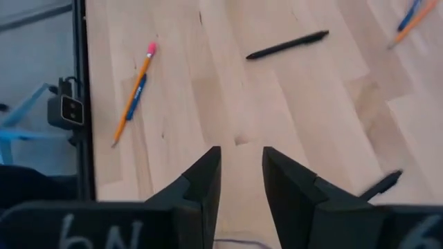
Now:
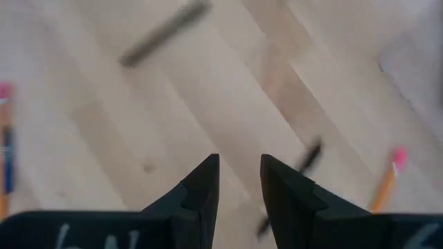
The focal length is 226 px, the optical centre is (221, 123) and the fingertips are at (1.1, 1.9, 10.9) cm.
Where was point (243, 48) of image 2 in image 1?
[347, 74]
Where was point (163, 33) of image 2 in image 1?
[288, 45]
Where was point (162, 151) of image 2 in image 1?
[255, 130]
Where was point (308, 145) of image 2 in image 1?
[386, 172]
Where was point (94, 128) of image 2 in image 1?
[207, 96]
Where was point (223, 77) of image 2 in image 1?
[323, 91]
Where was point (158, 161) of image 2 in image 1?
[250, 137]
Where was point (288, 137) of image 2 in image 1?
[368, 160]
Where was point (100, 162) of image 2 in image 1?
[202, 121]
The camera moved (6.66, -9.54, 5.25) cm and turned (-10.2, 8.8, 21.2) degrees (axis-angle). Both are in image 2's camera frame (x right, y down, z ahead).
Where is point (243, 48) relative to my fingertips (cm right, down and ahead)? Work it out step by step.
Match in image 1: (347, 74)
Lens distortion: small
Corrected for the turn = (347, 74) rotated by (10.2, -8.8, -21.2) degrees = (280, -2)
Parallax in y = -2 − 48 = -50 px
Pixels from centre = -2 − 123 = -125 px
Depth = (focal length × move down − pixels from centre × move ahead) / parallax = (226 × (-9.54) − (-125) × 5.25) / (-50) = (-2156.04 − (-656.25)) / (-50) = -1499.79 / (-50) = 30.0 cm
Right of the camera ≈ 3.0 cm
Down from the camera ≈ -10.1 cm
Offset = (right, down, depth) − fingertips = (3.0, -10.1, 30.0) − (1.1, 1.9, 10.9) = (1.9, -12.0, 19.1) cm
Between the fingers? no
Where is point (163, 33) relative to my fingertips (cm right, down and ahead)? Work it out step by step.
Match in image 1: (288, 45)
Lens distortion: small
Corrected for the turn = (288, 45) rotated by (10.2, -8.8, -21.2) degrees = (214, -15)
Parallax in x = 214 − 163 = 51 px
Pixels from centre = 214 − 221 = -7 px
Depth = (focal length × move right − pixels from centre × move ahead) / parallax = (226 × 6.66 − (-7) × 5.25) / 51 = (1505.16 − (-36.75)) / 51 = 1541.91 / 51 = 30.2 cm
Right of the camera ≈ -7.8 cm
Down from the camera ≈ -12.2 cm
Offset = (right, down, depth) − fingertips = (-7.8, -12.2, 30.2) − (1.1, 1.9, 10.9) = (-8.9, -14.1, 19.3) cm
Between the fingers? no
